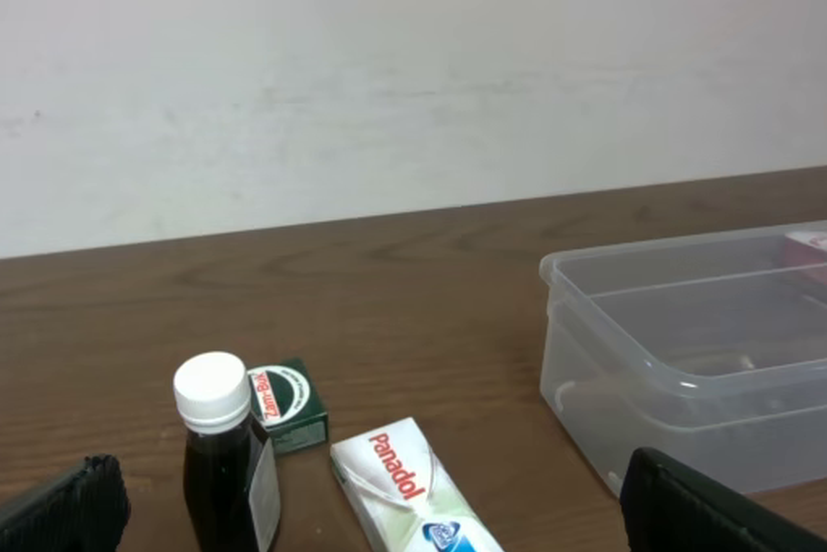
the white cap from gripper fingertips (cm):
12.6
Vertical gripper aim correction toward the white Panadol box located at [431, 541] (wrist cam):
down
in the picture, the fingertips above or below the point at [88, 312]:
below
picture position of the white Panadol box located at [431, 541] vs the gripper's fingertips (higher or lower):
lower
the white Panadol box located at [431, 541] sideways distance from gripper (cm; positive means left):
-3.1
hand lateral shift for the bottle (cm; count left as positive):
5.4
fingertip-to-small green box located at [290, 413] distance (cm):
22.5
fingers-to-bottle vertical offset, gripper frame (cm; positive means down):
9.6
